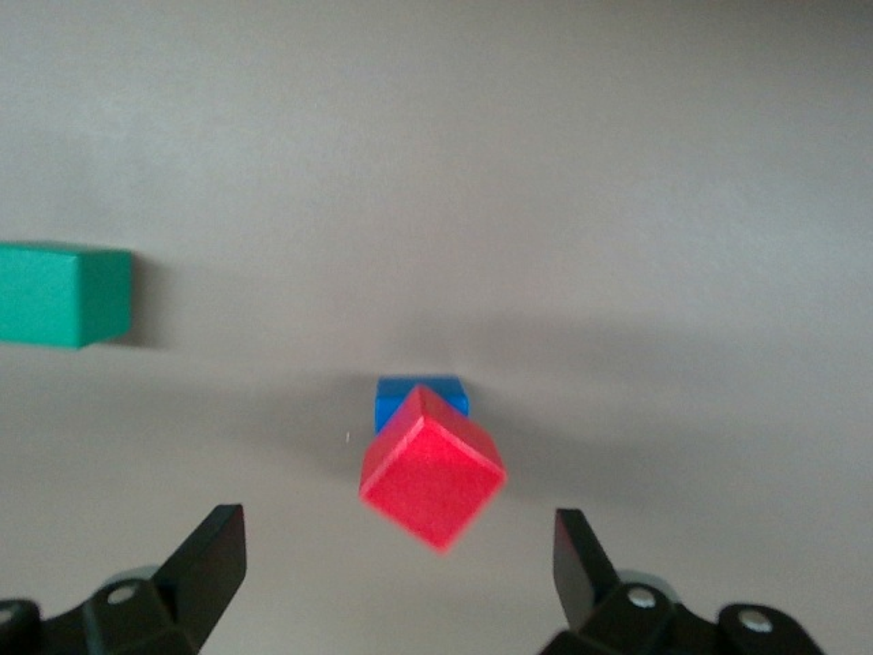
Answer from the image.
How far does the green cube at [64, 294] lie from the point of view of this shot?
25.8 cm
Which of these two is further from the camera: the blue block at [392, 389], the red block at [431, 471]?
the blue block
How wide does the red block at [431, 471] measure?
6.0 cm
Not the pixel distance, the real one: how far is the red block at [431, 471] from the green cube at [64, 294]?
20.0 cm
